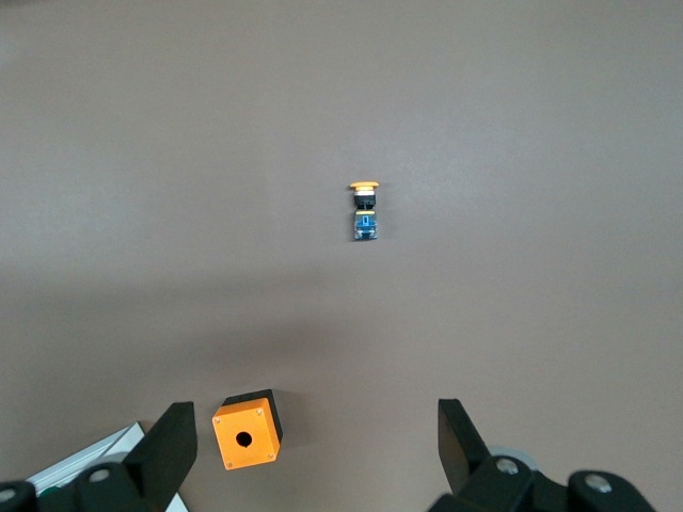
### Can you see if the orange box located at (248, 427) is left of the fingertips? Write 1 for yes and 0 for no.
1

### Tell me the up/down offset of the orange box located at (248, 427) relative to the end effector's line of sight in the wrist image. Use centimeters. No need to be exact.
down 21 cm

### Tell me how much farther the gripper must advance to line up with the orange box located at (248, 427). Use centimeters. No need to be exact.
37 cm

